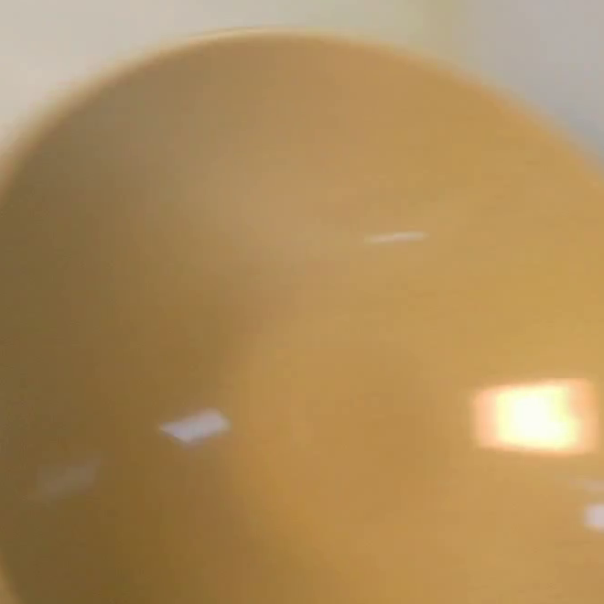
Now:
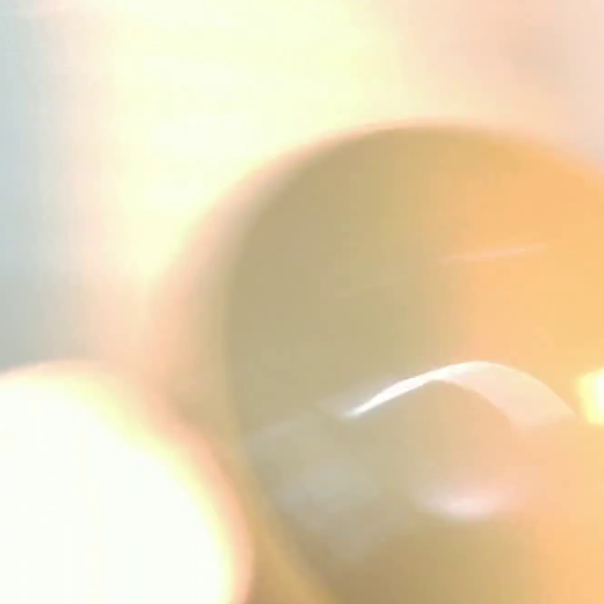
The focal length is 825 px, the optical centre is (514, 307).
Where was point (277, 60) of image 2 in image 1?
out of view
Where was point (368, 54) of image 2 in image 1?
out of view
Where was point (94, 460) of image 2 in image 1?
out of view
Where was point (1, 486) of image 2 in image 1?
out of view
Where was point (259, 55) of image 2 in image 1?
out of view
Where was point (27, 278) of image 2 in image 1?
out of view
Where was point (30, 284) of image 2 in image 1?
out of view
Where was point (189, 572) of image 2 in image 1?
out of view
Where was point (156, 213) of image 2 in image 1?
out of view
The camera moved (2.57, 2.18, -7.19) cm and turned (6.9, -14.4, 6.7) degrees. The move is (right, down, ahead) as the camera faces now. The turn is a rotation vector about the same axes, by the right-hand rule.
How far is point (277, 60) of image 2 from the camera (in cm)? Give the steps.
Same point in image 1: out of view, so can't triangulate
Estimated depth ≈ 45.4 cm
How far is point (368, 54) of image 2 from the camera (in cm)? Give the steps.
Same point in image 1: out of view, so can't triangulate
Estimated depth ≈ 47.2 cm
